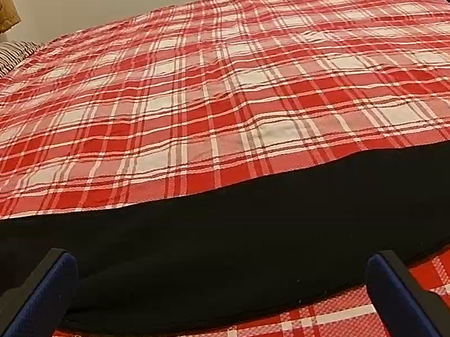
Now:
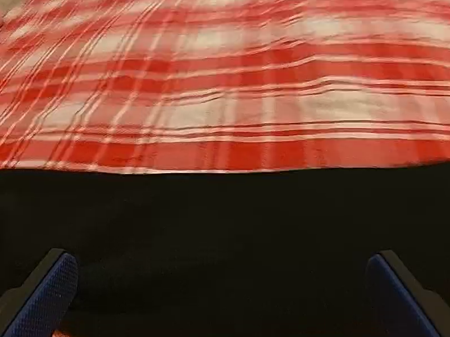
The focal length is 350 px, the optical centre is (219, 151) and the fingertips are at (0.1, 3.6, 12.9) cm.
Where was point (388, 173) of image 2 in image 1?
[314, 172]
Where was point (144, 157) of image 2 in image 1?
[120, 196]
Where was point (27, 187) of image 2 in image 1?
[27, 231]
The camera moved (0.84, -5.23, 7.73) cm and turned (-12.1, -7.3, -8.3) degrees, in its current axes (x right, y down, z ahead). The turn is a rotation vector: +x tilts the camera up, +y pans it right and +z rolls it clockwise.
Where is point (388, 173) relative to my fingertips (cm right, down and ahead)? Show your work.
Match in image 1: (314, 172)
Lens distortion: large, but it mostly cancels out here
With the camera's turn undone = (314, 172) rotated by (12.1, 7.3, 8.3) degrees = (366, 115)
Parallax in y = 115 - 173 = -58 px
Pixels from centre = 115 - 151 = -36 px
Depth = (focal length * move down - pixels from centre * move ahead) / parallax = (350 * (-5.23) - (-36) * 7.73) / (-58) = (-1830.5 - (-278.28)) / (-58) = -1552.22 / (-58) = 26.8 cm
Right of the camera: about 14.2 cm
Down from the camera: about 1.8 cm
From the fingertips = (right, down, depth) - fingertips = (14.2, 1.8, 26.8) - (0.1, 3.6, 12.9) = (14.1, -1.8, 13.9) cm
If I closed now, would that point be between the fingertips? no
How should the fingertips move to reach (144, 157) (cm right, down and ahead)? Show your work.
Match in image 1: (120, 196)
Lens distortion: small
With the camera's turn undone = (120, 196) rotated by (12.1, 7.3, 8.3) degrees = (167, 111)
Parallax in y = 111 - 157 = -46 px
Pixels from centre = 111 - 151 = -40 px
Depth = (focal length * move down - pixels from centre * move ahead) / parallax = (350 * (-5.23) - (-40) * 7.73) / (-46) = (-1830.5 - (-309.2)) / (-46) = -1521.3 / (-46) = 33.1 cm
Right of the camera = (x - centre x) * depth / focal length = (144 - 219) * 33.1 / 350 = -7.1 cm
Down from the camera = (y - centre y) * depth / focal length = (157 - 151) * 33.1 / 350 = 0.6 cm
From the fingertips = (right, down, depth) - fingertips = (-7.1, 0.6, 33.1) - (0.1, 3.6, 12.9) = (-7.2, -3.0, 20.2) cm
If I closed now, would that point be between the fingertips? no
